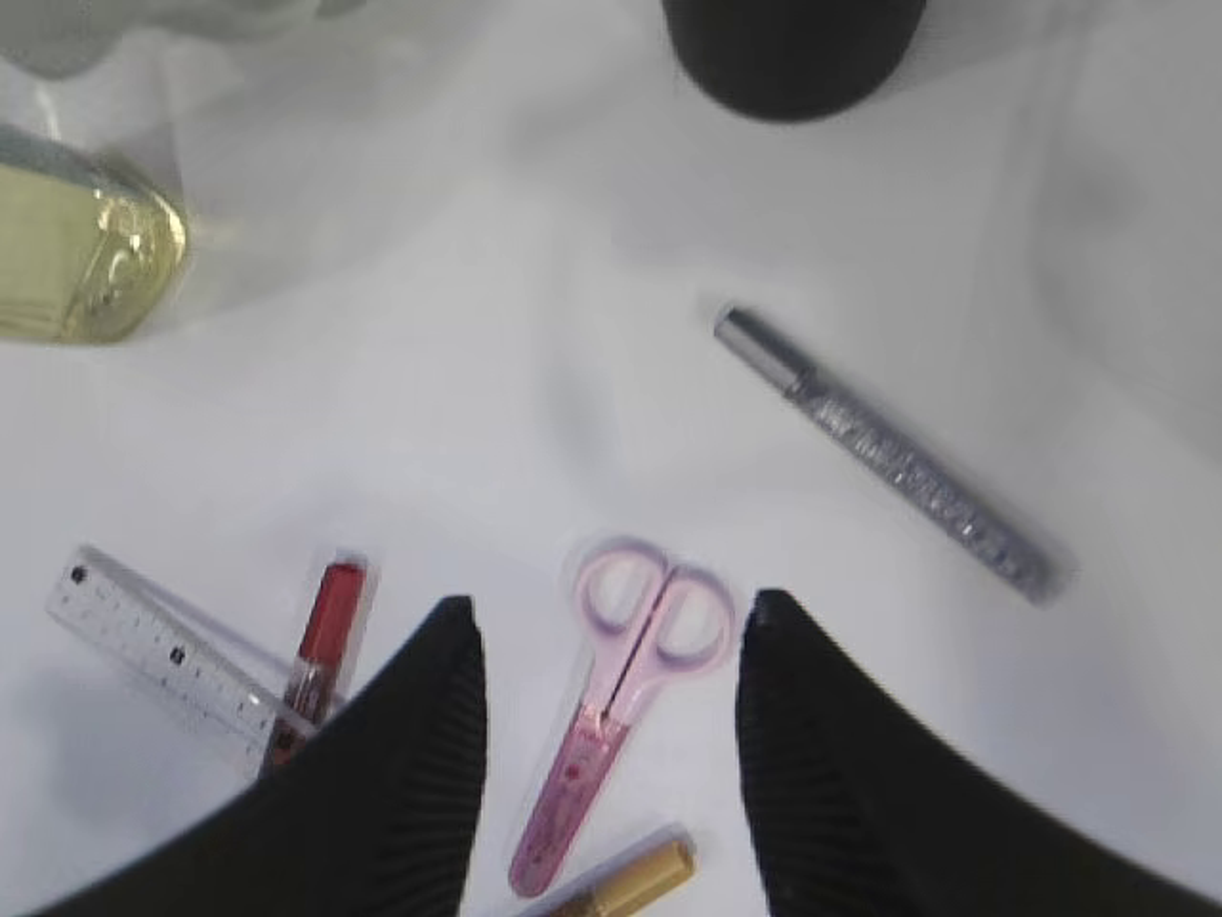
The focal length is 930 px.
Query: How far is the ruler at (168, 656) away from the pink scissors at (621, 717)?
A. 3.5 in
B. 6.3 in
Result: B
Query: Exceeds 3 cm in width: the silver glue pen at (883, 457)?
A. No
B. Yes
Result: A
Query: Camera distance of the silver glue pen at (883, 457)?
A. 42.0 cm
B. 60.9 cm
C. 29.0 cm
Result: C
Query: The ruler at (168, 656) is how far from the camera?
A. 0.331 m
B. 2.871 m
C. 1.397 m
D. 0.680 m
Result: A
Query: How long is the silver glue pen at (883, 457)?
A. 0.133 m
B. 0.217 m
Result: A
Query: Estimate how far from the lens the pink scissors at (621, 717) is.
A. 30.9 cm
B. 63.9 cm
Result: A
